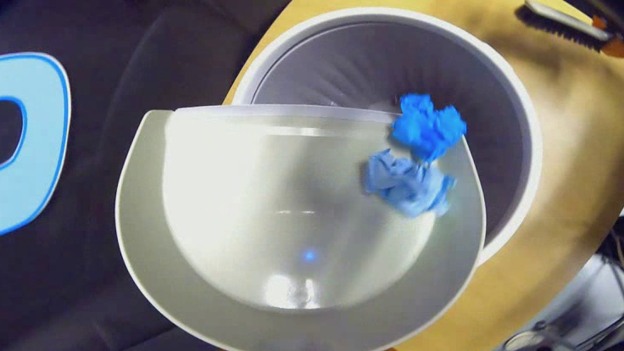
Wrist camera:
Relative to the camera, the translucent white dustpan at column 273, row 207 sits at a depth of 0.142 meters.
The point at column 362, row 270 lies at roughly 0.132 meters from the camera.
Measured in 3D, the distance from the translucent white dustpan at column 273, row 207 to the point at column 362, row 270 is 0.061 meters.
